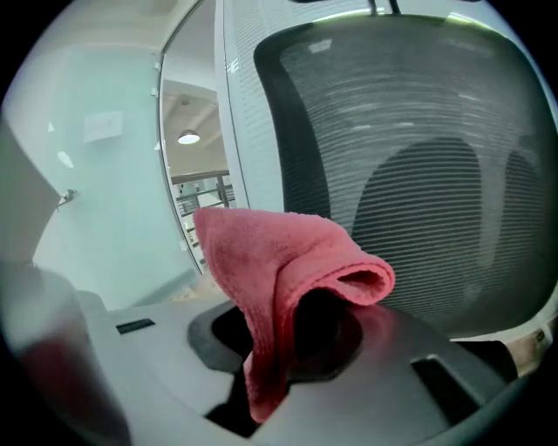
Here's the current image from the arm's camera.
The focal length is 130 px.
The camera depth at the pink cloth near (288, 269) is seventy-one millimetres.
The surface at (308, 192) sits one hundred twenty-nine millimetres from the camera.
Between the surface at (349, 283) and the surface at (314, 203), the nearer to the camera turns out to be the surface at (349, 283).
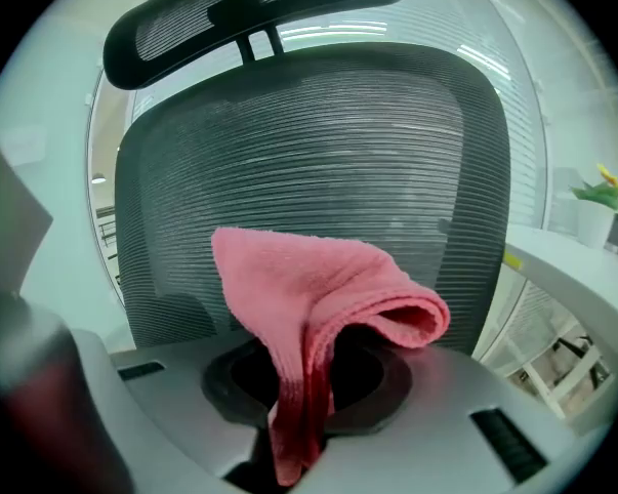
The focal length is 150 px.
The camera depth at the surface at (314, 345) is sixty-seven millimetres.
The surface at (324, 339) sits sixty-eight millimetres from the camera.
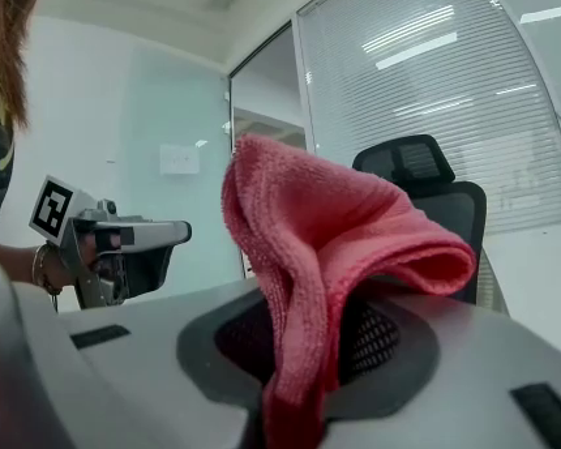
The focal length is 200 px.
The camera depth at the chair near (453, 199) is four hundred ninety-eight millimetres.
The surface at (442, 26) sits three hundred seventy-two millimetres from the camera.
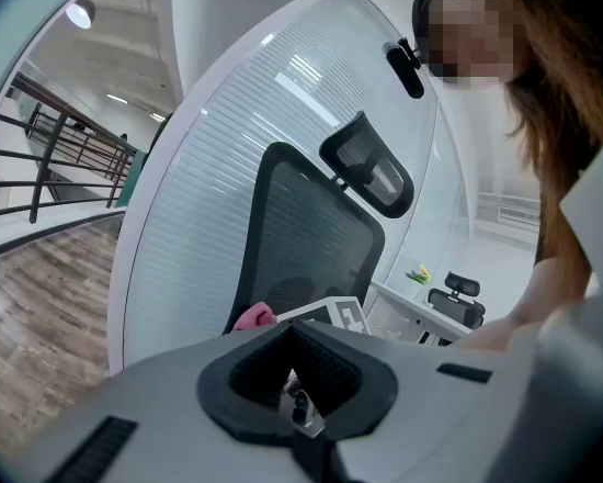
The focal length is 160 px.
The camera depth at the headrest near (366, 167) is four hundred thirty-three millimetres.
The surface at (262, 218) sits three hundred thirty-two millimetres from the camera.
